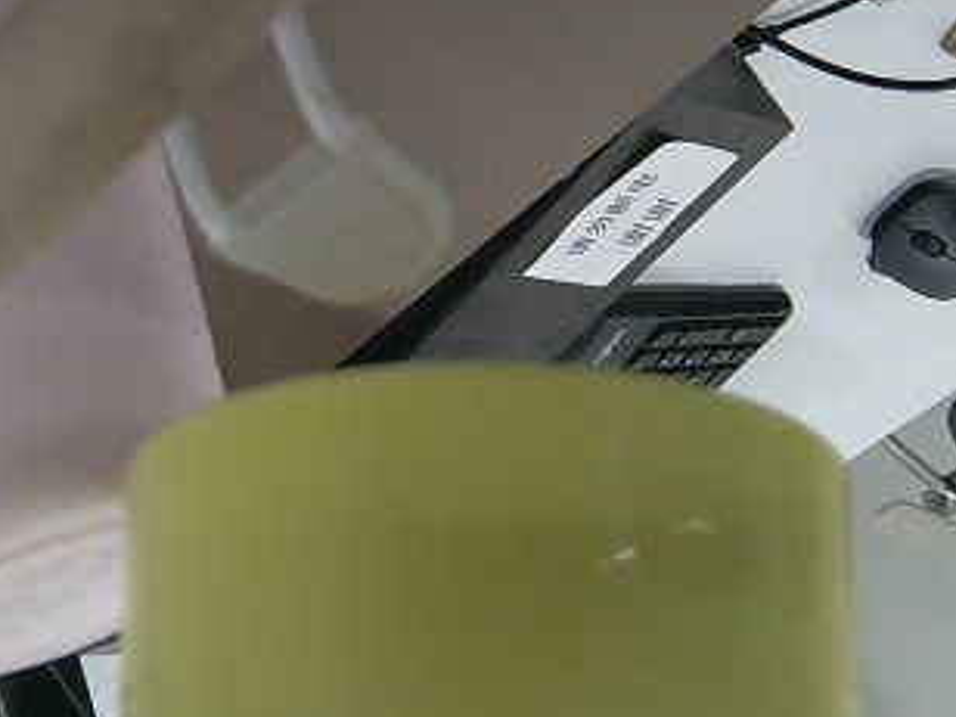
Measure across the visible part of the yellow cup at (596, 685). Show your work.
Real span: about 6.5 cm
Edge pixels: (125, 685), (855, 685)
Span in the image = 855 - 125 = 730 px
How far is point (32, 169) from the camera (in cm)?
9.9
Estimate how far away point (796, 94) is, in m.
0.650
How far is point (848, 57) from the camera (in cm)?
64.4
